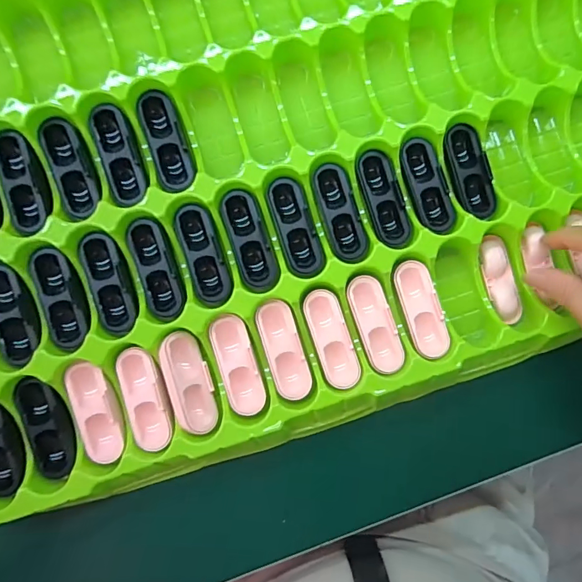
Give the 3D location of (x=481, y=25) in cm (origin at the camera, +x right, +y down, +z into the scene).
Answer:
(13.3, -18.2, 29.1)

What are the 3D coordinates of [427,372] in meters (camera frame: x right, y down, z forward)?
(0.088, 0.052, 0.261)

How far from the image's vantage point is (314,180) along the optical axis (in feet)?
0.929

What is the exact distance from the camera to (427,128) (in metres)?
0.274

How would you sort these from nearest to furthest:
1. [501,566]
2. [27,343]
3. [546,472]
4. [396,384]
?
[396,384] → [27,343] → [501,566] → [546,472]

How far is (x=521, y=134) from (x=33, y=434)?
373 millimetres

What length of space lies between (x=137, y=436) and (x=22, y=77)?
24.4 cm

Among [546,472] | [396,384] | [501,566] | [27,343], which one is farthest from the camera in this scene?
[546,472]

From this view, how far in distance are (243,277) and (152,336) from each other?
6.7 centimetres

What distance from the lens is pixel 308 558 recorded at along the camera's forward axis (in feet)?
1.036

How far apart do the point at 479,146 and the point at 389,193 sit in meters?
0.070

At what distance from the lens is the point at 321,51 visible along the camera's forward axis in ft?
0.929

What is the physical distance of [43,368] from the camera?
0.889 feet

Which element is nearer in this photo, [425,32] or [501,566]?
[425,32]

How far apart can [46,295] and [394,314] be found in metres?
0.224

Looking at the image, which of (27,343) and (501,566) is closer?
(27,343)

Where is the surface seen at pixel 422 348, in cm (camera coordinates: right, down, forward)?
(8.7, 3.8, 27.0)

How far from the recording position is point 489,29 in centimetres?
29.1

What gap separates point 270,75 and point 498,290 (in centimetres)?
20.9

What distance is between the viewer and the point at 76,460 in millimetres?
272

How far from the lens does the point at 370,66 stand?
293 millimetres

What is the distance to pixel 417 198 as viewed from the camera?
0.279 meters

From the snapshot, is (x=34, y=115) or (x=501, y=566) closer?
(x=34, y=115)
